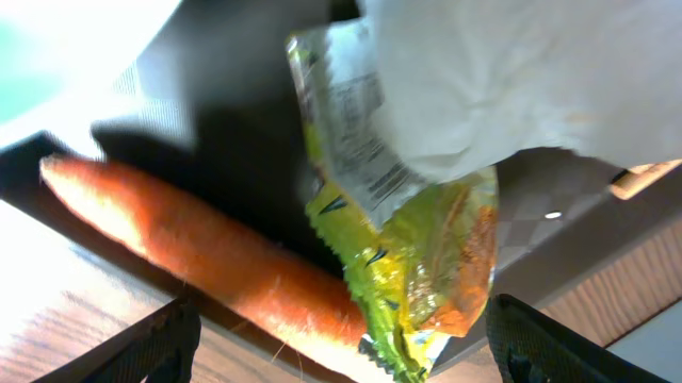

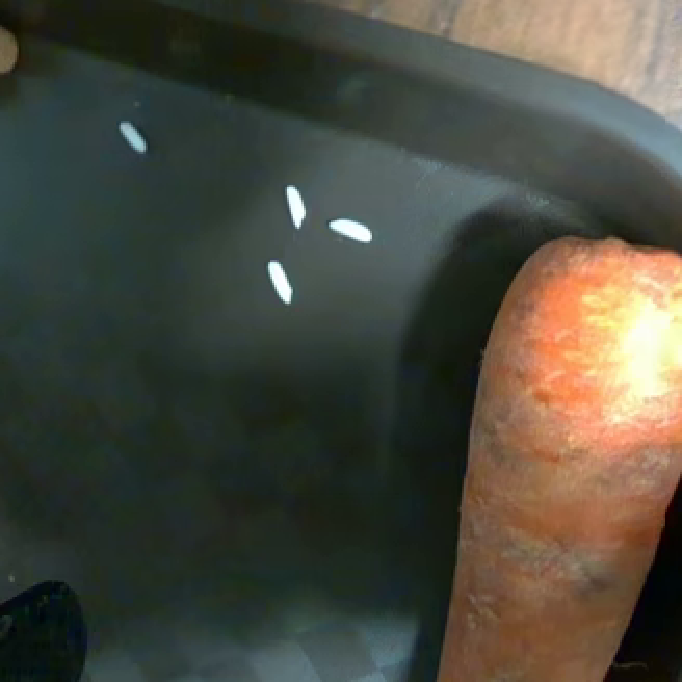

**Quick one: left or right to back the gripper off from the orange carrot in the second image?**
left

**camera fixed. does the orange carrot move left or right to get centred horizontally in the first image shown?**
right

